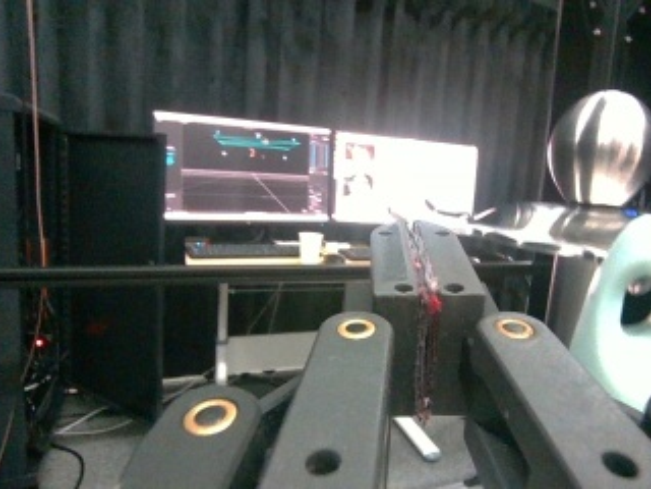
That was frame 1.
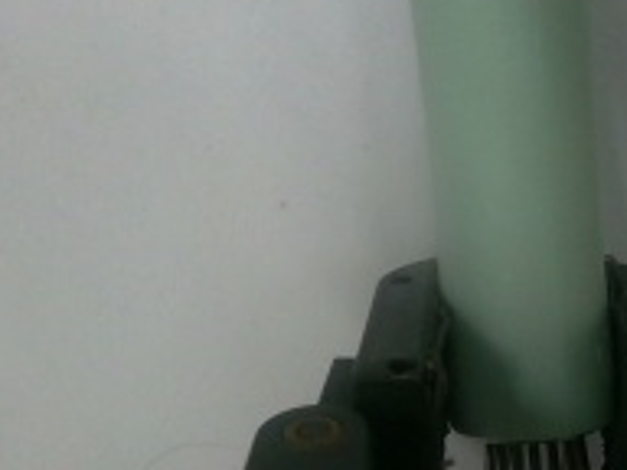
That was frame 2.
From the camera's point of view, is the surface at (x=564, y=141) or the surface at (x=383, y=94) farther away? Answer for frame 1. the surface at (x=383, y=94)
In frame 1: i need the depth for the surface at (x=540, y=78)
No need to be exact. 2.4 metres
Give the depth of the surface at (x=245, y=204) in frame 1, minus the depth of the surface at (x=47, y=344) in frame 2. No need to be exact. 1.4 metres
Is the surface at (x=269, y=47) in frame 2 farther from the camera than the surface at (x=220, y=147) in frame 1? no
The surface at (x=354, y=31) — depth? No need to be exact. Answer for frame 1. 2.0 metres
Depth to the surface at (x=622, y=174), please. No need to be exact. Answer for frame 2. 0.1 metres
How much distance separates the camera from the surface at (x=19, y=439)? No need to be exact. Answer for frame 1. 1.3 metres
